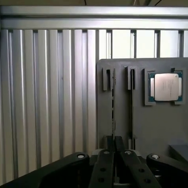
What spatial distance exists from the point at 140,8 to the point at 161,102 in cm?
15.8

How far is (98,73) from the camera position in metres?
0.256

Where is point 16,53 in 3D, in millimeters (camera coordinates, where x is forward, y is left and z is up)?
(261, 127, 67)

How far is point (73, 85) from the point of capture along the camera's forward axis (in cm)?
26.2

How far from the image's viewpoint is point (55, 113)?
0.865 ft

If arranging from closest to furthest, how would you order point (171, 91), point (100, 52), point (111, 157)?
point (111, 157), point (171, 91), point (100, 52)

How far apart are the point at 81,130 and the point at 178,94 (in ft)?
0.548

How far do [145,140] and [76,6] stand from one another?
0.806 feet

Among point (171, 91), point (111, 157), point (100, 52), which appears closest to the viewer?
point (111, 157)

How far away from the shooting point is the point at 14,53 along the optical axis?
26.2 cm

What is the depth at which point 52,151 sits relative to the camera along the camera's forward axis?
0.267m

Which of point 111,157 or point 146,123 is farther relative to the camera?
point 146,123

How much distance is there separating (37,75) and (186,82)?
0.246 metres

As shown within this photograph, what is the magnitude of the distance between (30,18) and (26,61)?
6.9 centimetres

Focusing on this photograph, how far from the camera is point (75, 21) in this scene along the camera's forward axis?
0.257 meters

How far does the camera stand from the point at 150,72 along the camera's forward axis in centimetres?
24.1

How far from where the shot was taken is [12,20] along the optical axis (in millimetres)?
258

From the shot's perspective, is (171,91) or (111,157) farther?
(171,91)

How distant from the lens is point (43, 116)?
26.4 cm

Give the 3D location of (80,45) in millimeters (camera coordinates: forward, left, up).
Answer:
(259, 23, 80)

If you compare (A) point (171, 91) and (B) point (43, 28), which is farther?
(B) point (43, 28)

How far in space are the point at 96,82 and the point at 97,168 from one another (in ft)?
0.601

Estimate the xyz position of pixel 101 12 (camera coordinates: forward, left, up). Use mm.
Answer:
(254, -12, 132)
